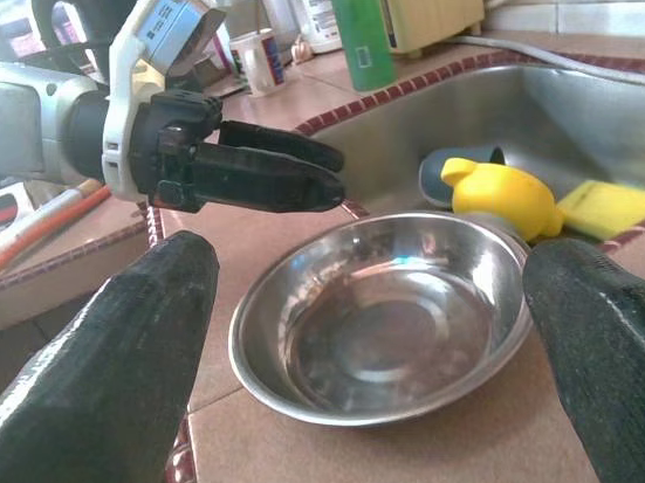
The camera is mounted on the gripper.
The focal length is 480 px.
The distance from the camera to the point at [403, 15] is 62.1 cm.
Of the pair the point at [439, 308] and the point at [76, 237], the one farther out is the point at [76, 237].
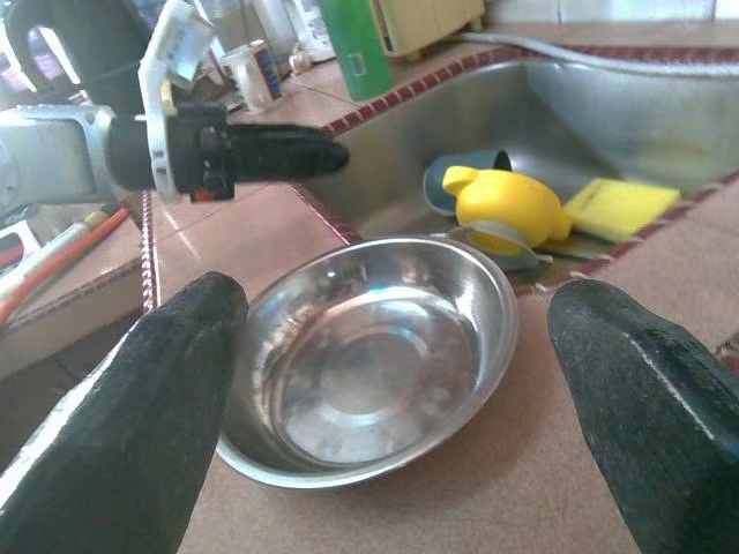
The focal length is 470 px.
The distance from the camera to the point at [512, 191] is 43.9 cm.
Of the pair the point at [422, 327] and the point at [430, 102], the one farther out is the point at [430, 102].
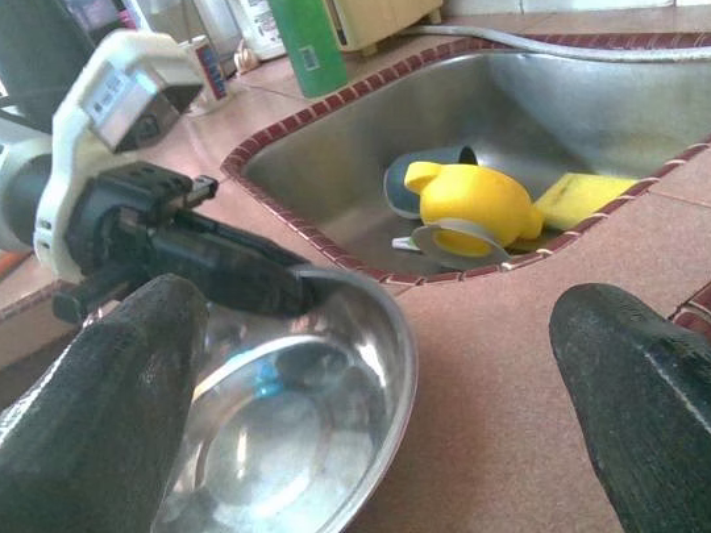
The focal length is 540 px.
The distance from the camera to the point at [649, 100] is 44.1 cm.
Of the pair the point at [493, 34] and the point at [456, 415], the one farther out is the point at [493, 34].
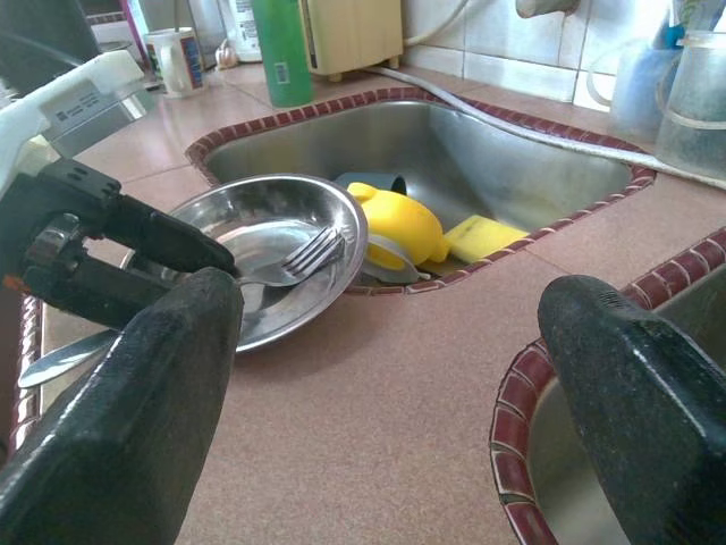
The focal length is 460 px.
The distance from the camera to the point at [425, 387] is 20.8 cm.
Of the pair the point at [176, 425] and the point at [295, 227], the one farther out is the point at [295, 227].
